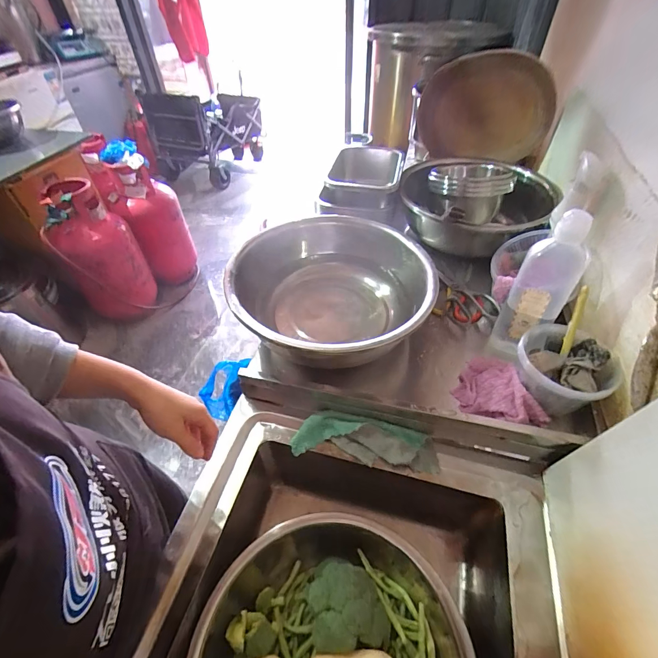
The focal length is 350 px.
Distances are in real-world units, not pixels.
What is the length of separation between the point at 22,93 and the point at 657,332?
2.962 metres

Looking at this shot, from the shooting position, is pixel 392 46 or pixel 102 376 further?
pixel 392 46

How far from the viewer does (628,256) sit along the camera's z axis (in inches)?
21.97

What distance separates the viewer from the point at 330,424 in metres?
0.623

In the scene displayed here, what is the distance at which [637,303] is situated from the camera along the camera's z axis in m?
0.512

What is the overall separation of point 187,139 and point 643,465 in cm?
289.5

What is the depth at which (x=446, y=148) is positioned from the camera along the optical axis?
3.785ft

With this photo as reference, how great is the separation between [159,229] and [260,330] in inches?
61.18

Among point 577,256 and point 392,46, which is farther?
point 392,46

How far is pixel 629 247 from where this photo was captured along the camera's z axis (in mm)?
562

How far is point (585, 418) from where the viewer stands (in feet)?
1.921

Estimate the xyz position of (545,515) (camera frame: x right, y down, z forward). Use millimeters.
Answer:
(323, 279, 529)

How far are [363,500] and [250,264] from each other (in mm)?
543

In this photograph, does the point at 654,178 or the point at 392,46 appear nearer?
the point at 654,178

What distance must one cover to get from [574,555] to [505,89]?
1059mm

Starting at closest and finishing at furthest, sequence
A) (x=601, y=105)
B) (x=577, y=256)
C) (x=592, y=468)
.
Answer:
1. (x=592, y=468)
2. (x=577, y=256)
3. (x=601, y=105)

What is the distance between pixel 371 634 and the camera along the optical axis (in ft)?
1.725

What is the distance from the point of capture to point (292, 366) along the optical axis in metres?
0.651

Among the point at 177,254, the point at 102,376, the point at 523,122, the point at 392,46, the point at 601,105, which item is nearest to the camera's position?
the point at 102,376

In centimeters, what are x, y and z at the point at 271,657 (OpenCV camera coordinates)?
(-8.5, 48.3, 51.9)

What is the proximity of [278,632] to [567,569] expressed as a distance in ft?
1.437

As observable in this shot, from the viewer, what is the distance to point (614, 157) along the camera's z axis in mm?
635

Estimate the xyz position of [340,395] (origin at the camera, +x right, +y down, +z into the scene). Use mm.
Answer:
(19, 116, 613)
